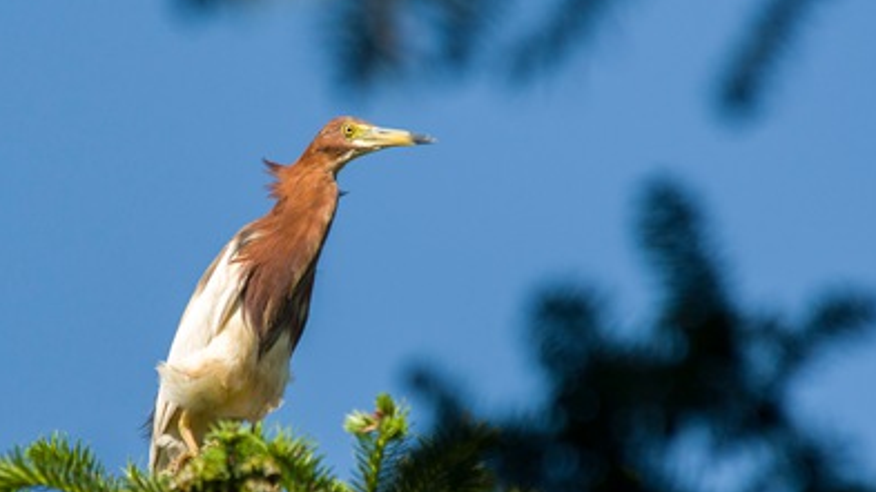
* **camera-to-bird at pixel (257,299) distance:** 2.26 meters
